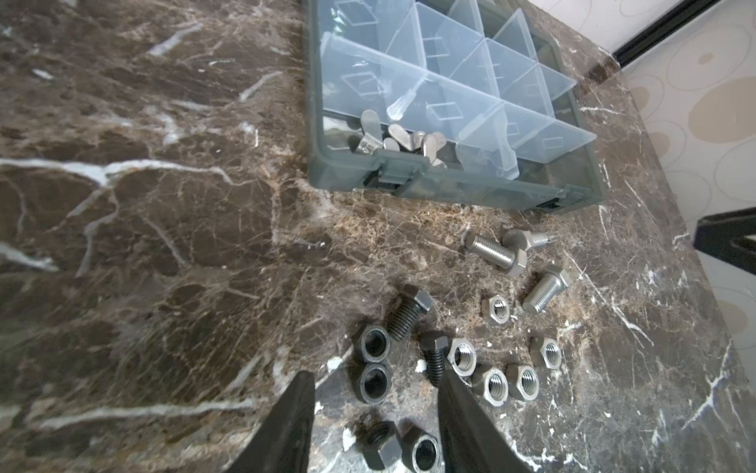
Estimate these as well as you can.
- In terms of horizontal position, is the black screw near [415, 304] to the right of the gripper?
- yes
- Assuming the hex nut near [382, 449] stays put, should the black screw be carried down or up in the picture to reach it?
- down
